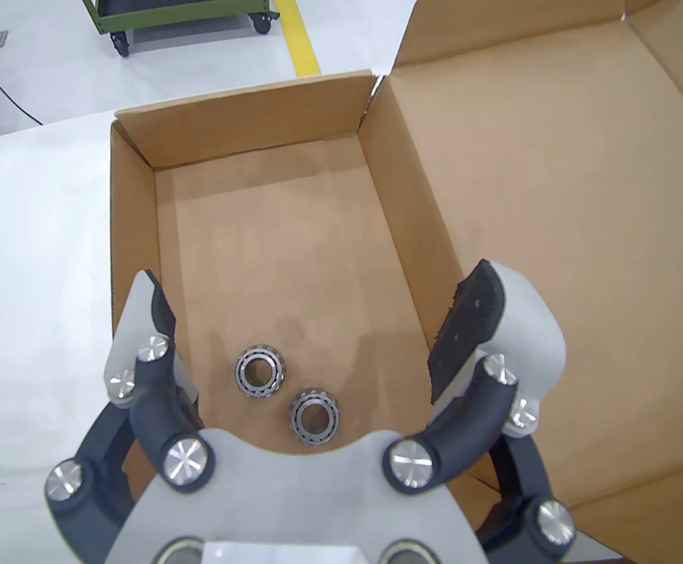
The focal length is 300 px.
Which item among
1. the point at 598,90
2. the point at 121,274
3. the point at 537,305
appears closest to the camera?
the point at 537,305

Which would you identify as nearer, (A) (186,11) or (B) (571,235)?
(B) (571,235)

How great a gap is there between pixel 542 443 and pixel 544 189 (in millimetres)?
149

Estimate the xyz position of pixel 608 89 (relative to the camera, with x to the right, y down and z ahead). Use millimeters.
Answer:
(192, -136, 205)

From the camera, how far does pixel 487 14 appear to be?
0.199 meters

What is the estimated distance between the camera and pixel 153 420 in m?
0.068

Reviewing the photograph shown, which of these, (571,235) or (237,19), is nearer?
(571,235)

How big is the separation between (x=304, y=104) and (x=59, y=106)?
1278 mm

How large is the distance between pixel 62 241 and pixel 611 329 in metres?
0.410

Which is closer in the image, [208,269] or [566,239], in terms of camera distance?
[566,239]

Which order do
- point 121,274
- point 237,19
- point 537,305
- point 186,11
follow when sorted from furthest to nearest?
1. point 237,19
2. point 186,11
3. point 121,274
4. point 537,305

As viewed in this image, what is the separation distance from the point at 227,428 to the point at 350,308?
4.89 inches

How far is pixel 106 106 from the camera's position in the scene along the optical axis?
91.6 cm

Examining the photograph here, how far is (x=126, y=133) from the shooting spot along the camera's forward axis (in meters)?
0.205

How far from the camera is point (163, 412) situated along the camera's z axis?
7.0 cm

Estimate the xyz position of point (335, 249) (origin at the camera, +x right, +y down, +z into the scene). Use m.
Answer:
(-0.007, -0.027, 0.252)

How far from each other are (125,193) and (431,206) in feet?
0.714

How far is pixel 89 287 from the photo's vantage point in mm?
228

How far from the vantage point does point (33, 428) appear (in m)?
0.200

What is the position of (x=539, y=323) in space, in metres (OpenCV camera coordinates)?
(0.052, 0.011, 0.084)

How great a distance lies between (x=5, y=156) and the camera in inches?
9.70

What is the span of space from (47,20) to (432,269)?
1.896 meters

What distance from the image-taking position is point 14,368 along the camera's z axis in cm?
20.7
